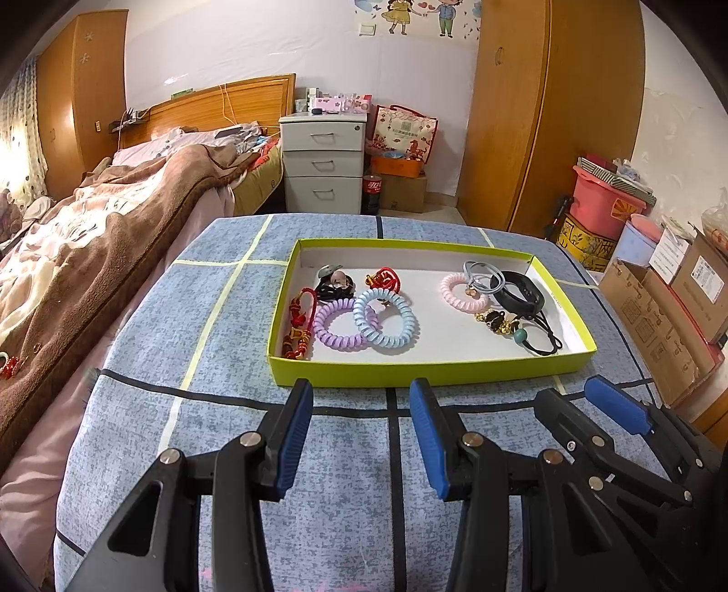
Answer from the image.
**Which of these is closer to the viewer: the wardrobe at (546, 114) or the cloth-covered table at (228, 319)?**
Between the wardrobe at (546, 114) and the cloth-covered table at (228, 319), the one that comes first in depth is the cloth-covered table.

**What is the depth value of the red knot charm at (300, 326) in inches?**
From the viewpoint of this photo, the red knot charm at (300, 326) is 8.9 inches away.

**Pixel (320, 138) is how far from the camera in inches?**
The camera sees pixel (320, 138) at a depth of 41.8 inches.

**How far is pixel (546, 295) from where the picture was taken in inches?**
Pixel (546, 295) has a depth from the camera of 10.4 inches.

**20 inches: is pixel (523, 274) farther than that from the camera?**
nope

**Compared with pixel (432, 438), is pixel (575, 241) closer to the camera?**
nope

**Which has the lower depth value, pixel (243, 91) or pixel (193, 351)?**
Out of pixel (243, 91) and pixel (193, 351), closest to the camera is pixel (193, 351).

